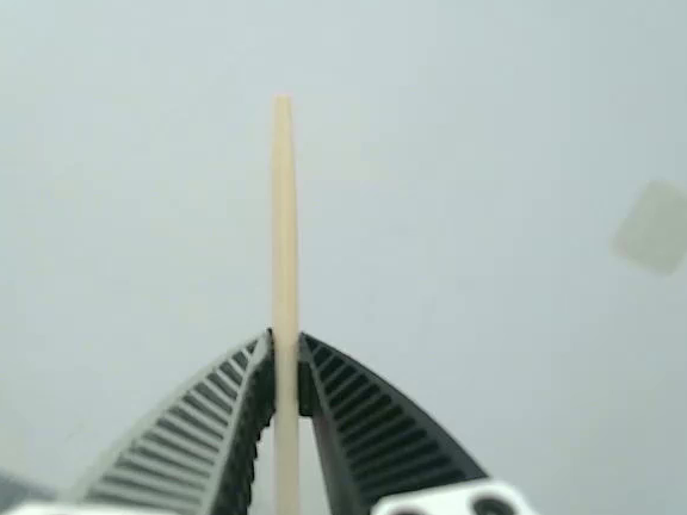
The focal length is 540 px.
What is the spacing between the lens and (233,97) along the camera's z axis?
0.384 meters

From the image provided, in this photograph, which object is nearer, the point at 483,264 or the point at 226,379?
the point at 226,379

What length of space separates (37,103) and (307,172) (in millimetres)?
198

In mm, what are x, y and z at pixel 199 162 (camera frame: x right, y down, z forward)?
(-105, -69, 392)

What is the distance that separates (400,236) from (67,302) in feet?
0.865

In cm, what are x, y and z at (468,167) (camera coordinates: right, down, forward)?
(9.1, -6.6, 39.9)

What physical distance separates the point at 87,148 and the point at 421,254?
0.260 meters

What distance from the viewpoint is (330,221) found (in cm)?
41.4

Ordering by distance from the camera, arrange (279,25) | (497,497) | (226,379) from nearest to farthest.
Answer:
(497,497), (226,379), (279,25)

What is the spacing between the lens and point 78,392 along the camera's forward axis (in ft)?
1.407

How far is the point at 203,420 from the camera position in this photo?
94 mm

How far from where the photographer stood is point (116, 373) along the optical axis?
1.413 ft

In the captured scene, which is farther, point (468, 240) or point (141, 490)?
point (468, 240)

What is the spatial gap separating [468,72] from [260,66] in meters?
0.145

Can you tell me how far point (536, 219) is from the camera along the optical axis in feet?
1.348

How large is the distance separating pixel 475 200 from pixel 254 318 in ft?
0.629

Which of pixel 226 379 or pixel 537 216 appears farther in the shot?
pixel 537 216

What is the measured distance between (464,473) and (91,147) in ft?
1.262

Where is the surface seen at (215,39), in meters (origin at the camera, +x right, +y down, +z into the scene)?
(-0.089, -0.152, 0.375)

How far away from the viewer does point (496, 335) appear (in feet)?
1.445

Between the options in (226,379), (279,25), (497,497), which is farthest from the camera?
(279,25)

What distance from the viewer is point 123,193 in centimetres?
39.8

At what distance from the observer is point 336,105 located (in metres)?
0.389
